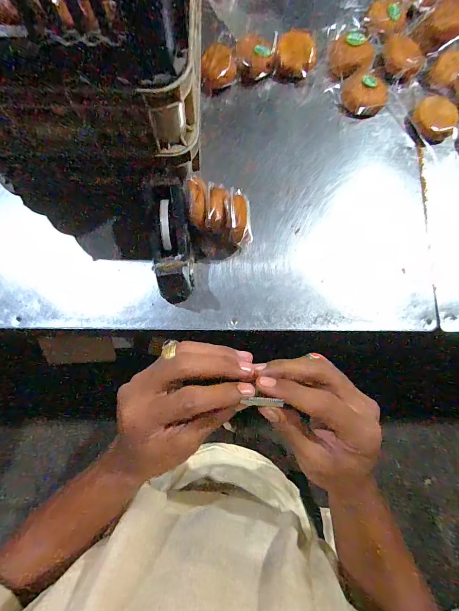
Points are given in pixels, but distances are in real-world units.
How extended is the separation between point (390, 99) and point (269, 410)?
0.803 metres

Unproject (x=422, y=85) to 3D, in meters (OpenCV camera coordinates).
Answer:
(0.437, -0.499, 0.708)

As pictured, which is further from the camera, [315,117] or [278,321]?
[315,117]

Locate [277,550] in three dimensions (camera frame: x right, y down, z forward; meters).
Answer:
(0.048, 0.246, 0.314)

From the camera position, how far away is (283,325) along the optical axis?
62.4 centimetres

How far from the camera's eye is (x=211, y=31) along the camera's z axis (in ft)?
2.368

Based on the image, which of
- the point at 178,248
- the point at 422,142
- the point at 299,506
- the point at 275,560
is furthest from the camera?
the point at 422,142

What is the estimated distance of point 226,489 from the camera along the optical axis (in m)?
0.433

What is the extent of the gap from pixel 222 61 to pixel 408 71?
1.384 feet

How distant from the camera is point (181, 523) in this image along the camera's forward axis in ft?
1.066

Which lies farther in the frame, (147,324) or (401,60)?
(401,60)

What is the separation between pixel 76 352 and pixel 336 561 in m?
0.521

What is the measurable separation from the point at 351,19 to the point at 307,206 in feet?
1.503

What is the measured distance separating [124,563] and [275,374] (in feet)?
0.615

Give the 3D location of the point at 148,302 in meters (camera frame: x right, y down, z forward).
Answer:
(-0.159, -0.005, 0.615)

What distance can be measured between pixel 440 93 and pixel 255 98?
417mm

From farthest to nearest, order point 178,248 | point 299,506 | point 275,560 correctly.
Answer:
point 178,248 > point 299,506 > point 275,560

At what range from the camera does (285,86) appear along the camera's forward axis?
70.7cm

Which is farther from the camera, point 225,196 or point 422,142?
point 422,142

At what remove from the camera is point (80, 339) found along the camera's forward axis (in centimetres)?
60.0

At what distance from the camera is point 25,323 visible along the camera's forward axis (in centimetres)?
59.3

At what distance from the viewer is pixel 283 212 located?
0.672 m

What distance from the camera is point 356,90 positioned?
0.686 metres
